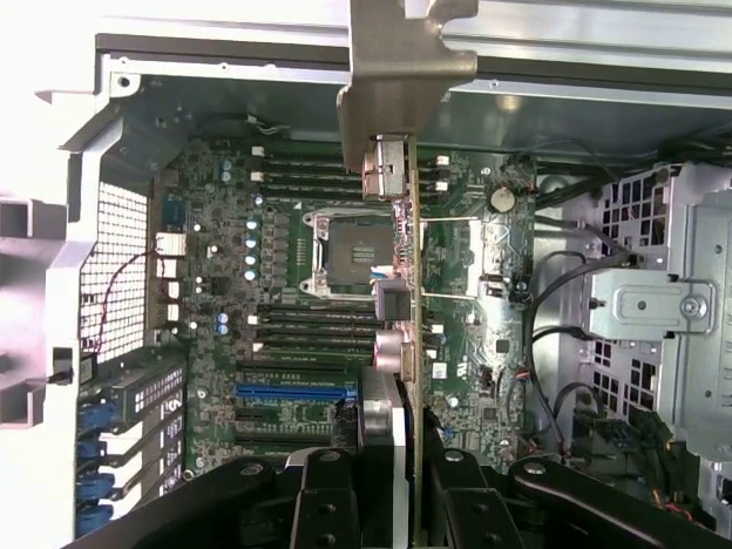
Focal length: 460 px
is pixel (223,33) closer than 0.1 m to the camera No.
Tell me the distance between pixel (311,117) and pixel (120,63). 0.124 m.
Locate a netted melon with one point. I'd need a view that shows the netted melon, and this one doesn't.
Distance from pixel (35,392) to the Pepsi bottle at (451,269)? No Pepsi bottle in view, so I can't say.
How far off is the green motherboard at (465,371) from whoever took this picture? 0.387 m.
